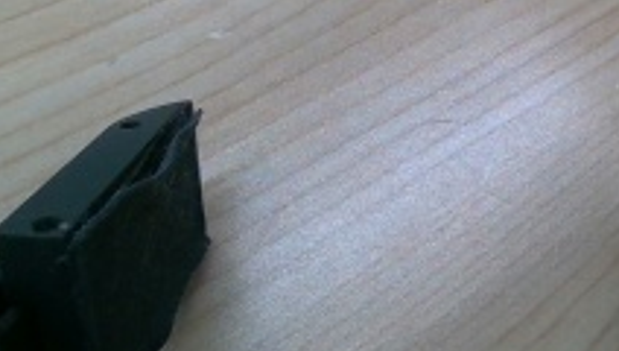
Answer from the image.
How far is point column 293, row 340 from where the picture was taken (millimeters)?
100
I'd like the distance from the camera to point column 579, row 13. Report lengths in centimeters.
12.1
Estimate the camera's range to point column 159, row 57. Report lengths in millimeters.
122
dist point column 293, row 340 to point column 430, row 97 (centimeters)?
4.9
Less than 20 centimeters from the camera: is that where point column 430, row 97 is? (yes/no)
yes
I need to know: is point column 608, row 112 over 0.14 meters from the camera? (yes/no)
no
